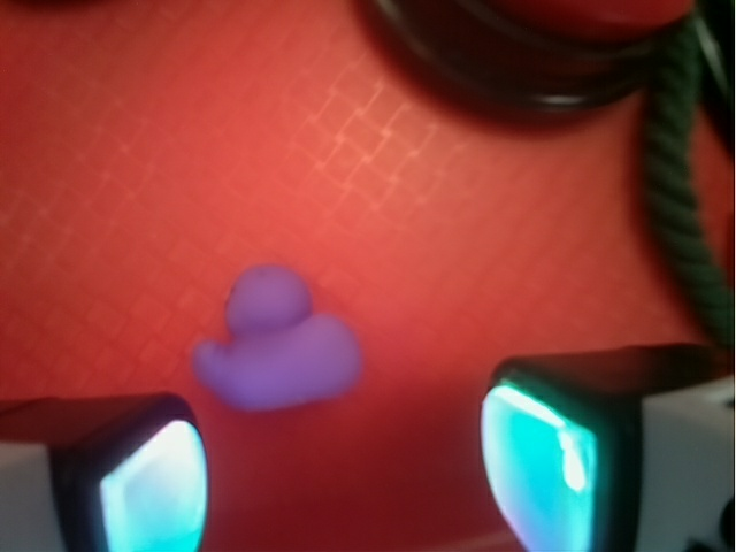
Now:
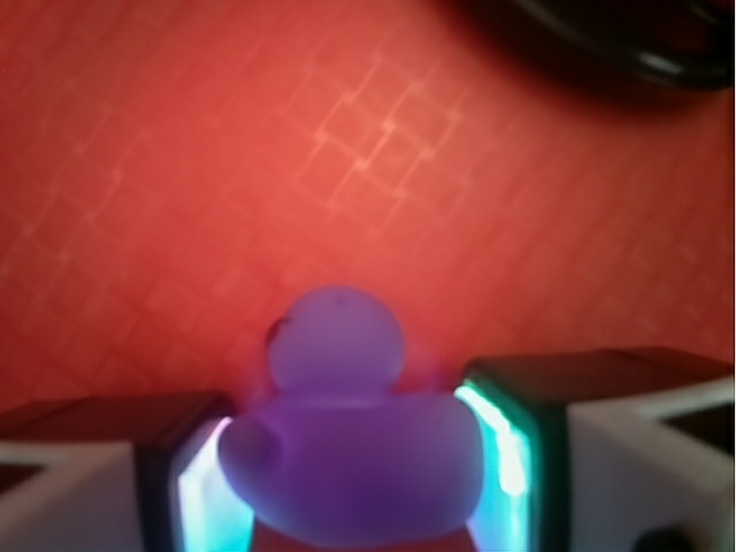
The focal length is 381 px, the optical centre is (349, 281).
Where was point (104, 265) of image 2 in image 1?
[143, 226]
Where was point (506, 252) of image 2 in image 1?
[432, 227]
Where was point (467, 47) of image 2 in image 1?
[410, 76]
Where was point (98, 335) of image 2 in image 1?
[137, 276]
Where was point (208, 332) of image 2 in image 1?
[216, 276]
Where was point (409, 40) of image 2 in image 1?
[367, 70]
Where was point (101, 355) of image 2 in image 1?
[139, 291]
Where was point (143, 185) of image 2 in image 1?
[173, 170]
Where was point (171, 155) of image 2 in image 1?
[194, 150]
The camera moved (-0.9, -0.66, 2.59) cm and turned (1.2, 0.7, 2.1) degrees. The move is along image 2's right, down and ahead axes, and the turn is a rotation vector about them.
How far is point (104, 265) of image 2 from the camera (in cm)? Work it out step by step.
Match in image 1: (143, 226)
Lens distortion: too large to triangulate
Depth by eye ≈ 6.2 cm
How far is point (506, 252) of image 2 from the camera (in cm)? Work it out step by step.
Match in image 1: (432, 227)
Lens distortion: small
With the camera's turn undone = (432, 227) rotated by (-1.2, -0.7, -2.1) degrees = (425, 232)
Shift in x = 425 - 506 = -81 px
Pixels from centre = 425 - 349 = 76 px
Depth = (focal length × move right - pixels from centre × move ahead) / shift = (381 × (-0.9) - 76 × 2.59) / (-81) = (-342.9 - 196.84) / (-81) = -539.74 / (-81) = 6.7 cm
